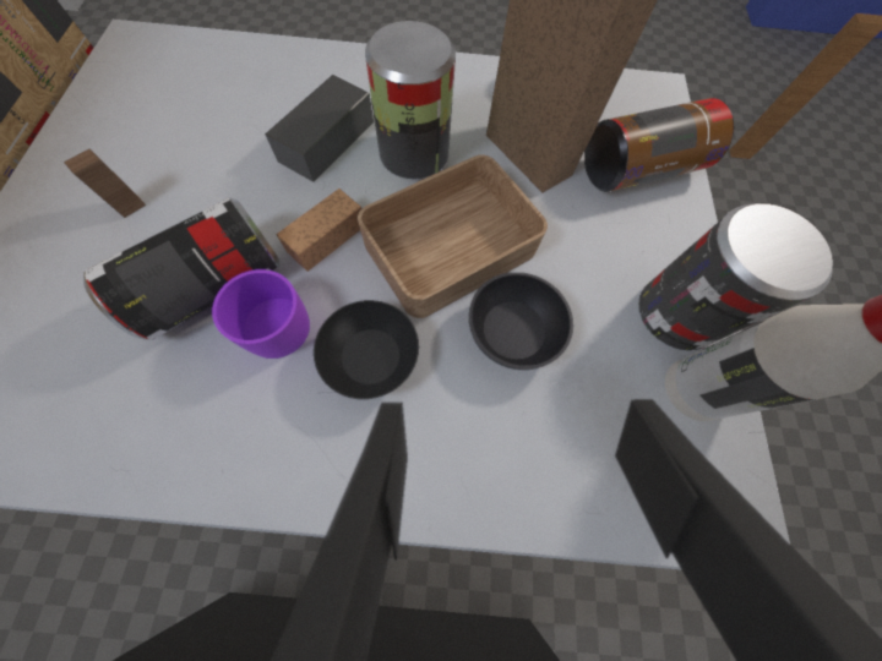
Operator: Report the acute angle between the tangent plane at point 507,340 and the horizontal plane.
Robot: 0 degrees
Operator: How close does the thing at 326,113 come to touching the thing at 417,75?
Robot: 0.027 metres
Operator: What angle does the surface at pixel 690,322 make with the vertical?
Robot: 0 degrees
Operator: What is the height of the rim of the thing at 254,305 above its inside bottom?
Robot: 0.041 metres
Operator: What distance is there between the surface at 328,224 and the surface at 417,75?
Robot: 0.138 metres
